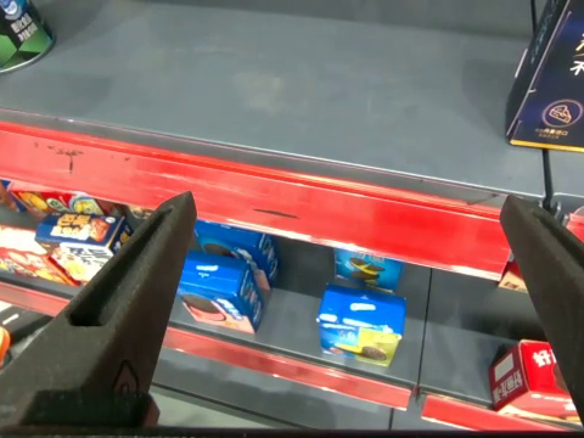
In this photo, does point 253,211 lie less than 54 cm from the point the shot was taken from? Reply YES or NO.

YES

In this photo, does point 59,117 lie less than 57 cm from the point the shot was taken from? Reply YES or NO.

YES

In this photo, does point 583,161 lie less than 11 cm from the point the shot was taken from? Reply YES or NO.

NO

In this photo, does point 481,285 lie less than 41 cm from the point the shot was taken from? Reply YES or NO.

NO

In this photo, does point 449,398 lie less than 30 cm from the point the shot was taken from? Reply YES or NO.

NO

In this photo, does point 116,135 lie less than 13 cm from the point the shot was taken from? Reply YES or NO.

NO

